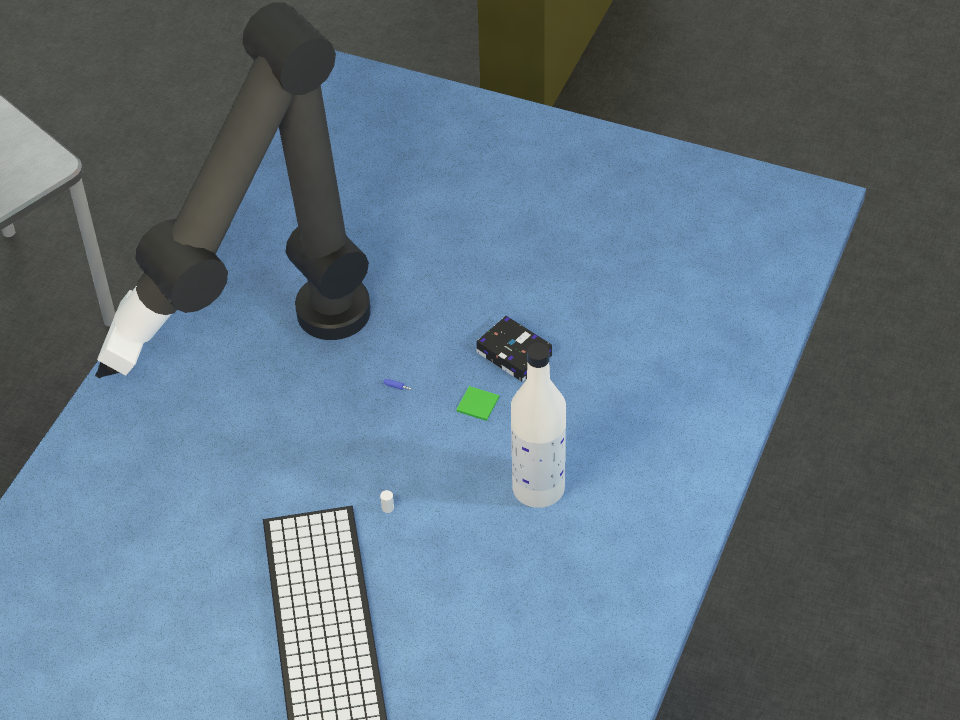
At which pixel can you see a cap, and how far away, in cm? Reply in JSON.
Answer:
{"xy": [387, 501], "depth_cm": 278.2}

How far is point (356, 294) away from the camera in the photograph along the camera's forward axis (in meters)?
3.033

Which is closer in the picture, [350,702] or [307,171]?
[350,702]

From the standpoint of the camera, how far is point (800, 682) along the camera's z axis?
3.599 metres

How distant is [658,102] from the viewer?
15.203 feet

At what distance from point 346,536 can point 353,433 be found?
200 mm

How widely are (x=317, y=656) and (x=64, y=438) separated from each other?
0.563 m

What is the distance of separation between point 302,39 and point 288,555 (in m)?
0.718

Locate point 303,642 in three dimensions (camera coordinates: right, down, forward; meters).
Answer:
(-0.240, 0.383, 2.644)

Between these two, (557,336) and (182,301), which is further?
(557,336)

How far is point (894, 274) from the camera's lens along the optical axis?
4.256 meters

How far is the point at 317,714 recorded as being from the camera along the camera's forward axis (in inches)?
101.24

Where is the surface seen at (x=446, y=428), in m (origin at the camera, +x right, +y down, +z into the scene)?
(-0.050, 0.102, 2.900)

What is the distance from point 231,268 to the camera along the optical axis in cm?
312.3

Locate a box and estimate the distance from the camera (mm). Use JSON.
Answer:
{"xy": [509, 346], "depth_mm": 2965}

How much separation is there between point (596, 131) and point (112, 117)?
1.724 m

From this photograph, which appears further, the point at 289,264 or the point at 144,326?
the point at 289,264

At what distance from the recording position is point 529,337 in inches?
117.16

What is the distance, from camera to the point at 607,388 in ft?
9.655
